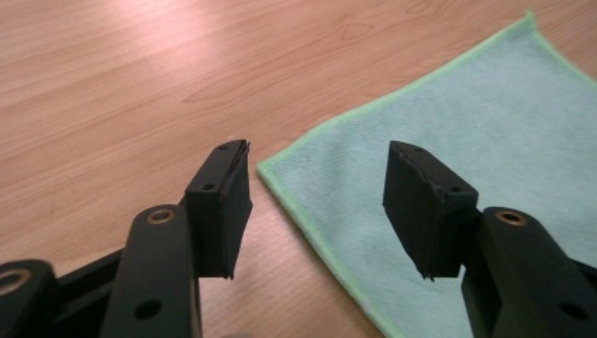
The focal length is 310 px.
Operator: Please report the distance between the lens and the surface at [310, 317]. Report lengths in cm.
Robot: 13.3
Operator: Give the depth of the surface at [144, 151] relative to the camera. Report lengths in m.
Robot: 0.164
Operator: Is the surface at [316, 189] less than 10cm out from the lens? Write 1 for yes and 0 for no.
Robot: 0
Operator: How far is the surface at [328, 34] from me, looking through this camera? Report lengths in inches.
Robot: 9.0
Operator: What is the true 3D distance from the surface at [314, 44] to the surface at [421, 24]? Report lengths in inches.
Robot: 3.8
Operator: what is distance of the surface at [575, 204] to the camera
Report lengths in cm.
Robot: 17.7
